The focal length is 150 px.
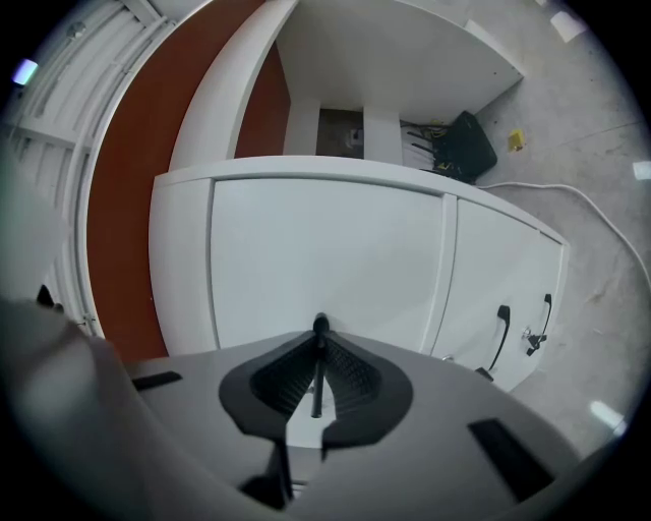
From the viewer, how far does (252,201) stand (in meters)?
0.09

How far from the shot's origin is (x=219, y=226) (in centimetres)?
8.9

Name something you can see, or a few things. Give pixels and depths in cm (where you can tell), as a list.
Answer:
- white drawer (326,254): 9.2 cm
- thin dark handle (317,389)

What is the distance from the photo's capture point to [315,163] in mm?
86

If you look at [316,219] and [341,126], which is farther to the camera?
[341,126]

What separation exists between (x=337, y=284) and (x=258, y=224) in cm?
6.1

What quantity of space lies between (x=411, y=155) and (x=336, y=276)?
2.373ft

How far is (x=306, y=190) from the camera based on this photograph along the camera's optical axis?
3.49 inches

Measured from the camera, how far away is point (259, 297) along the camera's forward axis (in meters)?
0.10

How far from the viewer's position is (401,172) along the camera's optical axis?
8.8 cm

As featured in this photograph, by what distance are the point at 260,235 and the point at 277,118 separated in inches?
20.72

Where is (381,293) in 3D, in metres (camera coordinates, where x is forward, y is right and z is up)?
(0.094, 0.038, -0.023)

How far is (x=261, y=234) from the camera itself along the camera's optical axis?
0.09 m

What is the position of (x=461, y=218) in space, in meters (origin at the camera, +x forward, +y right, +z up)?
(0.093, 0.107, 0.030)

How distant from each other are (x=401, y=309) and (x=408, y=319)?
1.1cm

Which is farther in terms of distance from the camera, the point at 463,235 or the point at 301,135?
the point at 301,135

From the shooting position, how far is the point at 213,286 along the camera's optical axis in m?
0.09

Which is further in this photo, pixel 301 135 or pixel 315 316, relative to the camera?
pixel 301 135
